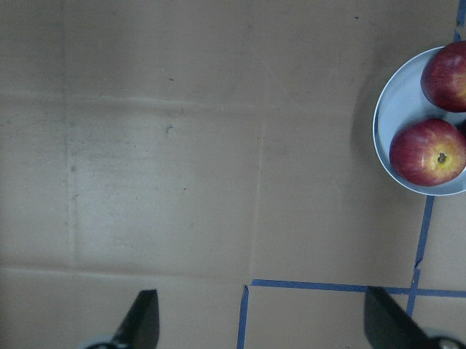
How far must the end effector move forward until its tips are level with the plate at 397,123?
28.3 centimetres
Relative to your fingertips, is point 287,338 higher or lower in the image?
lower
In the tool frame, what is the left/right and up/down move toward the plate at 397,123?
19.2 centimetres right and 9.5 centimetres up
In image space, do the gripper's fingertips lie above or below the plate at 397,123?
below
